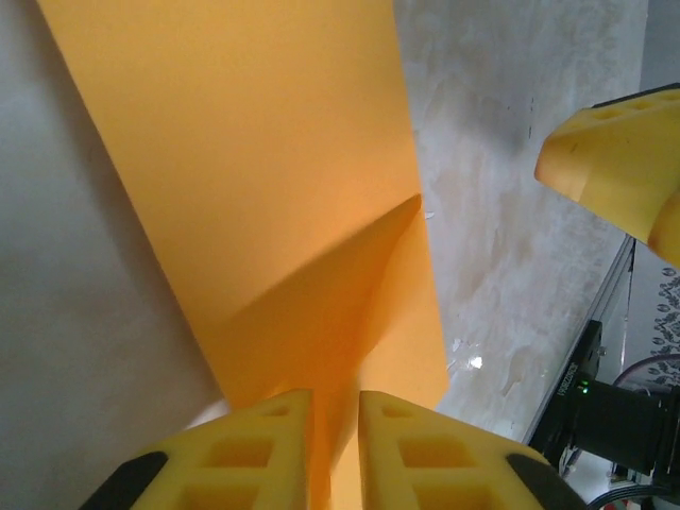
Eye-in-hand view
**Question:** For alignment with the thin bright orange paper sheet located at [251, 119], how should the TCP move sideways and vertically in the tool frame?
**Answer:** Left by 1.9 centimetres and up by 5.9 centimetres

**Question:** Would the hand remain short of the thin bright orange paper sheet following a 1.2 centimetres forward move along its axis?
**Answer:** Yep

